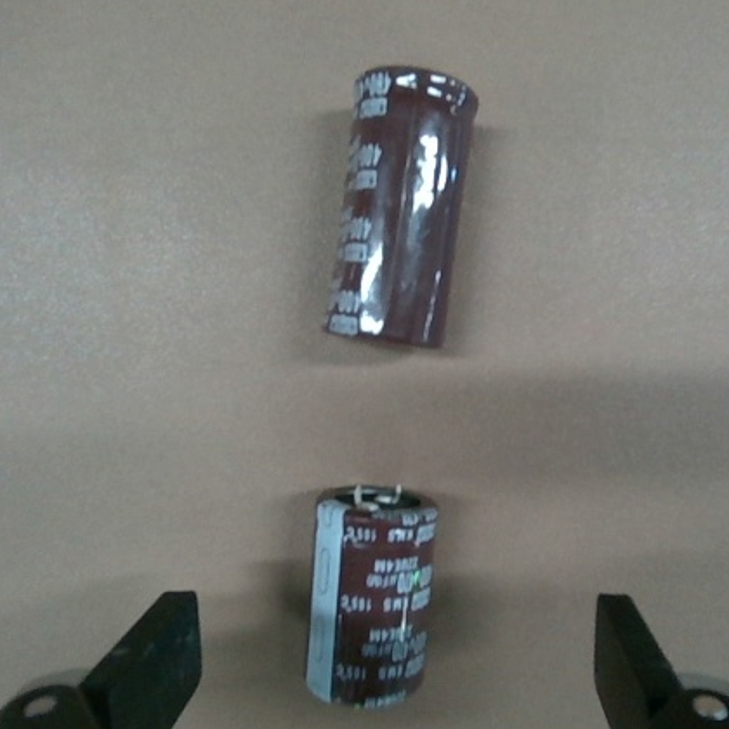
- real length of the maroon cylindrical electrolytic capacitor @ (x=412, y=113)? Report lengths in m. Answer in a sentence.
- Based on the photo, the length of the maroon cylindrical electrolytic capacitor @ (x=412, y=113) is estimated at 0.060 meters.
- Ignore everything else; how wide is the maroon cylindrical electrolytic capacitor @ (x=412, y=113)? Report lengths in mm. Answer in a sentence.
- Width-wise, the maroon cylindrical electrolytic capacitor @ (x=412, y=113) comes in at 26 millimeters.
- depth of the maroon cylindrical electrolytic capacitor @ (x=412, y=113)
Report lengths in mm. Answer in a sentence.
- The range from the camera to the maroon cylindrical electrolytic capacitor @ (x=412, y=113) is 148 millimeters.
